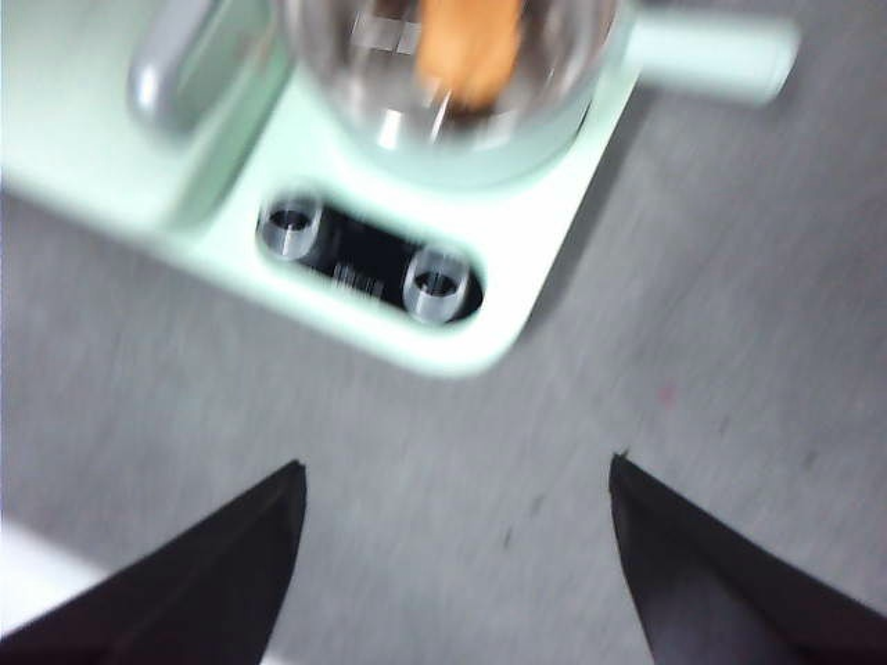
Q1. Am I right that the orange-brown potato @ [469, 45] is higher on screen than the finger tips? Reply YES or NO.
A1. YES

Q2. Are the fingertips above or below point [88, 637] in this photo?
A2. above

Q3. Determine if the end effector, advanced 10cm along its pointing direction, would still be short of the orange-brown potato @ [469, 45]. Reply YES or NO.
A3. YES

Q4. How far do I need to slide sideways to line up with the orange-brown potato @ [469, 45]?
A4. right by 0.6cm

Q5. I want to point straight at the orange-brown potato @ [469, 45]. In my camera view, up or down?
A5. up

